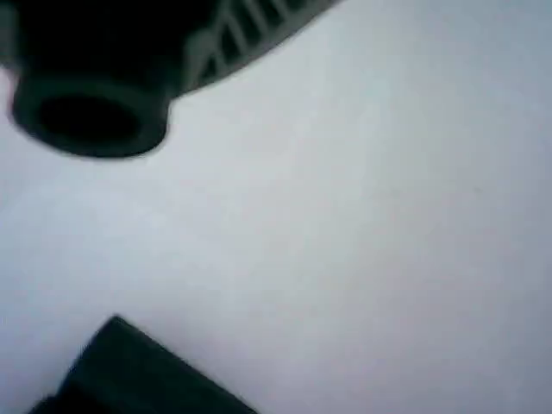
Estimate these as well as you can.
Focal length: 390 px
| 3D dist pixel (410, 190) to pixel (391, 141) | 28 mm |
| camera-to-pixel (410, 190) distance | 203 mm |
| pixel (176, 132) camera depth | 195 mm |
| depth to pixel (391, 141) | 196 mm |
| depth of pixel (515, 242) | 211 mm |
